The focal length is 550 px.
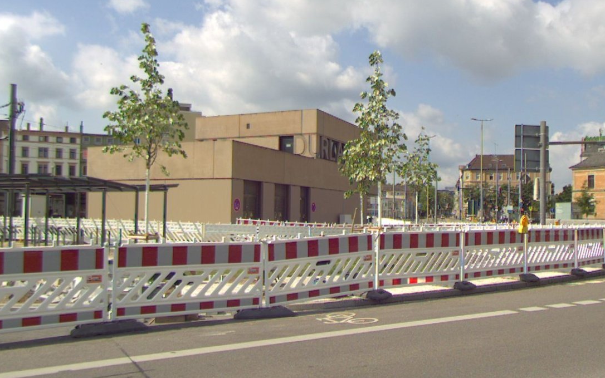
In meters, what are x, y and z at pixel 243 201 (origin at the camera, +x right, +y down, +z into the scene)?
(-2.93, 0.58, 27.16)

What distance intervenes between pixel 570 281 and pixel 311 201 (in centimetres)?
2253

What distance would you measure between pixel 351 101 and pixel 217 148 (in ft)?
36.3

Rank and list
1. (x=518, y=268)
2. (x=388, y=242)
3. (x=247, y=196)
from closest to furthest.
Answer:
(x=388, y=242) → (x=518, y=268) → (x=247, y=196)

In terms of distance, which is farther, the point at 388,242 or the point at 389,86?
the point at 389,86

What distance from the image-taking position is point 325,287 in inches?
345

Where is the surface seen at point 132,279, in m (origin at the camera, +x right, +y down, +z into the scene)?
(-2.90, 1.48, 9.45)

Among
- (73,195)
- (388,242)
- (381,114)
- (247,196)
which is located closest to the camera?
(388,242)

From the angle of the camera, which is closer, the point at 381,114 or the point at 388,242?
the point at 388,242

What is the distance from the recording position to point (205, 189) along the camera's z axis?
25.8 metres

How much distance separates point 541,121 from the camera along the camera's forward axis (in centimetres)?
2793

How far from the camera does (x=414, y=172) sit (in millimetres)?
27899

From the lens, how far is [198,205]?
2593 centimetres

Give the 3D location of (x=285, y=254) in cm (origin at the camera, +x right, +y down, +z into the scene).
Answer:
(-26, 95, 835)

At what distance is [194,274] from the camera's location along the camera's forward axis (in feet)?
41.5

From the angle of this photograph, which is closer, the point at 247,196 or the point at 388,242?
the point at 388,242

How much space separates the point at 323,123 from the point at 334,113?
185cm

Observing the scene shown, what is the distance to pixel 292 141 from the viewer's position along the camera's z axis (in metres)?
34.2

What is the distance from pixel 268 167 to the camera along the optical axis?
2846cm

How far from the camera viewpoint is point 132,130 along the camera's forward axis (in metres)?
12.6

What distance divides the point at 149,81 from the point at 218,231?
30.1 ft

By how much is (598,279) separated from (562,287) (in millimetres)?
1980

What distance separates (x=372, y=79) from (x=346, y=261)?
5059 millimetres
